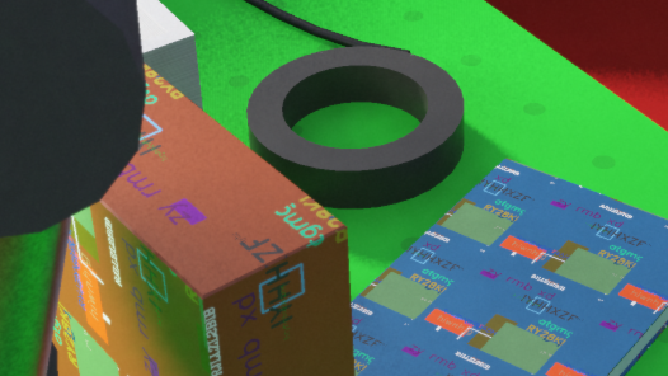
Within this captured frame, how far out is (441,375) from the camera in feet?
2.36

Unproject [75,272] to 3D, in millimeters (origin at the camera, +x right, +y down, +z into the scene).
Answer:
(-96, 31, 610)

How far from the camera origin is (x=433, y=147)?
832 mm

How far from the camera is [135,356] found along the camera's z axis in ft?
1.94

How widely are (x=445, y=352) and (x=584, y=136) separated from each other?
194 millimetres

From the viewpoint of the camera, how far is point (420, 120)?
2.918 feet

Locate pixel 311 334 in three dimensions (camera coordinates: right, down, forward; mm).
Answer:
(-7, 49, 556)

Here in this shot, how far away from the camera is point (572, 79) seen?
36.10 inches

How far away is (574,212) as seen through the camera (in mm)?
803

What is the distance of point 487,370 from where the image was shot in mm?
719

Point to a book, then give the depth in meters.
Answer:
[520, 316], 0.745 meters

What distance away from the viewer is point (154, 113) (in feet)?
1.95
